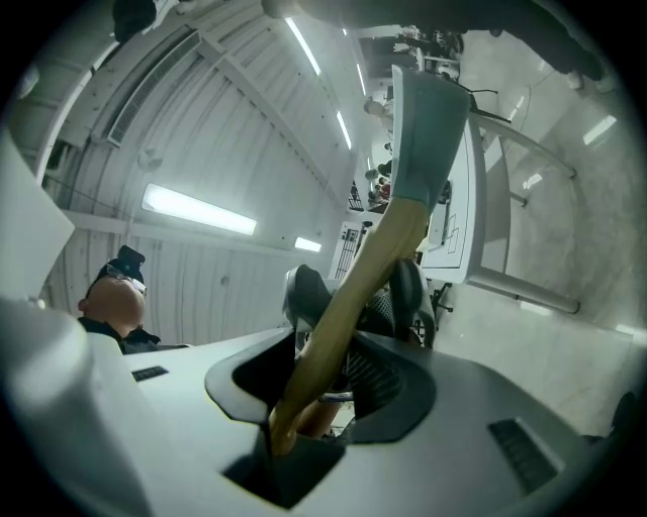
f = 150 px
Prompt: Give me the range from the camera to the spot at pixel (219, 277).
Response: 185 centimeters

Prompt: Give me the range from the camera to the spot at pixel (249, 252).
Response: 226 centimeters

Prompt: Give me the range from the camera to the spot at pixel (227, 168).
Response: 154 centimeters

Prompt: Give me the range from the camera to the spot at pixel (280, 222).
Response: 279 centimeters

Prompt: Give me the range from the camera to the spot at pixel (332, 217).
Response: 494 centimeters

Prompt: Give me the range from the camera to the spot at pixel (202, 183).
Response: 133 centimeters

